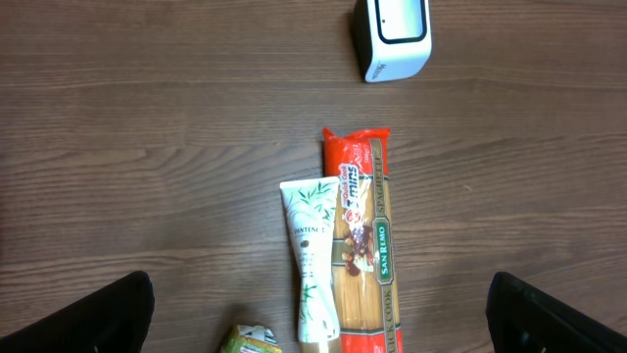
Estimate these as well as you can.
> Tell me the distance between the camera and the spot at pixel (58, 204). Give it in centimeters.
35.9 cm
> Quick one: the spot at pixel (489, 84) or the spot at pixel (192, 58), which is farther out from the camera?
the spot at pixel (489, 84)
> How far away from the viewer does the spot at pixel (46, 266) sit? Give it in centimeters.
34.5 cm
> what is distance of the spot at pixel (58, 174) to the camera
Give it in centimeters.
36.5 cm
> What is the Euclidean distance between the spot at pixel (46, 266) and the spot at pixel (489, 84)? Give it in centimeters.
65.3 cm
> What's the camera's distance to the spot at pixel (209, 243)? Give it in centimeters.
38.3 cm
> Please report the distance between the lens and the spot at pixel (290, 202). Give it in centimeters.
39.2 cm
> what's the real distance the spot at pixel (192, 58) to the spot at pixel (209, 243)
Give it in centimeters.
24.6 cm
